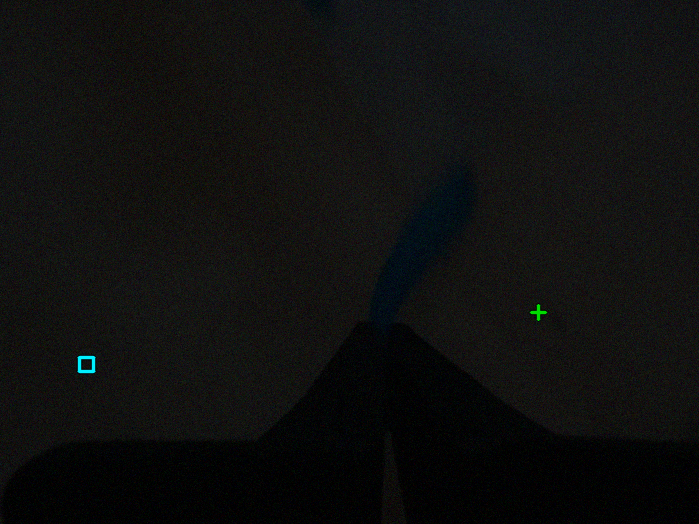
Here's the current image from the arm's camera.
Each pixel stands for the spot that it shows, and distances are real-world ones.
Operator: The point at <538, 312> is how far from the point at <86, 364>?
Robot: 12.6 cm
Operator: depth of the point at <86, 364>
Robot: 12.4 cm
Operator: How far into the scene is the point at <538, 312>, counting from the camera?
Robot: 13.8 cm
